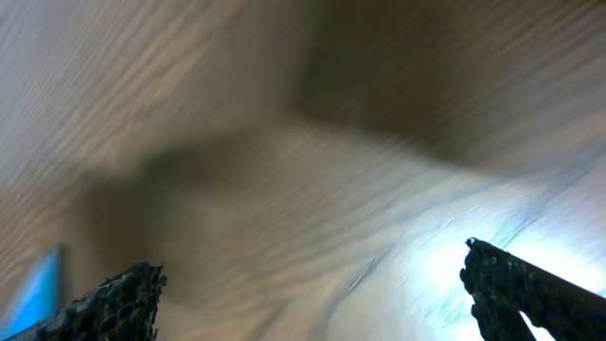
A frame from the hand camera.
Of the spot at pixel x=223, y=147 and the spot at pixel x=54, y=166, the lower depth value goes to the spot at pixel x=223, y=147.
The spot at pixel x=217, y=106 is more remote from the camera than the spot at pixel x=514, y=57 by 80 millimeters.
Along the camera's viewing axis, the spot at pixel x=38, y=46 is 312 millimeters out.
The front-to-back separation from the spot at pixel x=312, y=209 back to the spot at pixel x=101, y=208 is 101 millimeters.
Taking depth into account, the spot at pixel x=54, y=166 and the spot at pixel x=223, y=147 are 234 millimeters apart.
